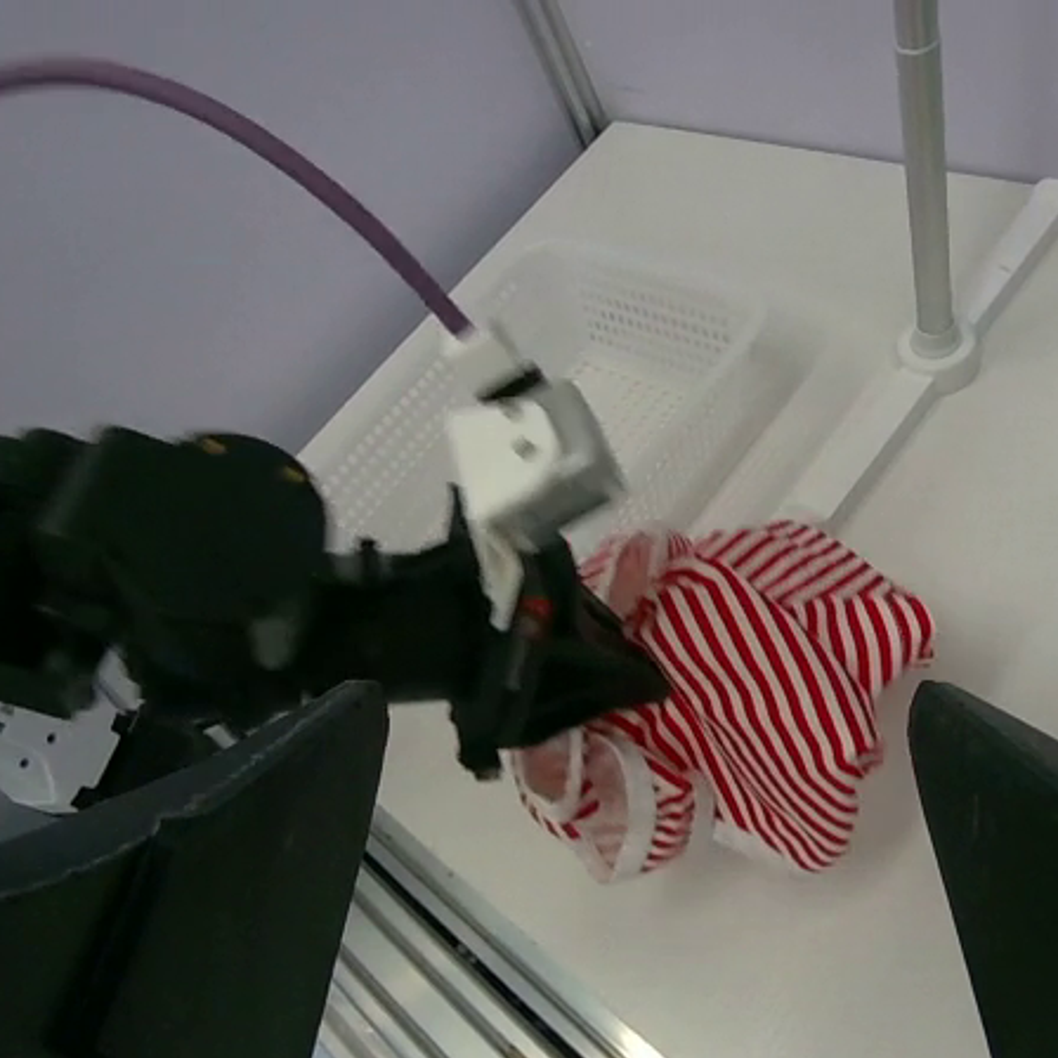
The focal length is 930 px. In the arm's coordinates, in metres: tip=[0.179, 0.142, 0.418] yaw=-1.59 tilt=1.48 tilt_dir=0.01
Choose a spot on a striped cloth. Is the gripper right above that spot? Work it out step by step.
Striped cloth: pixel (775, 631)
Going straight down, the gripper lands at: (916, 1049)
Gap right in the picture ≈ -0.018 m
Gap up in the picture ≈ 0.142 m
Picture right, in the arm's axes = (cos(yaw), sin(yaw)) = (cos(-1.59), sin(-1.59)) = (-0.019, -1.000)
Picture up, in the arm's axes = (-sin(yaw), cos(yaw)) = (1.000, -0.019)
Move = gap right · picture right + gap up · picture up = -0.018 · (-0.019, -1.000) + 0.142 · (1.000, -0.019) = (0.142, 0.015) m
Target = tip + move = (0.179, 0.142) + (0.142, 0.015) = (0.321, 0.157) m
Distance to move = √(0.142² + 0.015²) = 0.143 m
Lined up (within 0.02 m)? 0.143 ≥ 0.02, so no
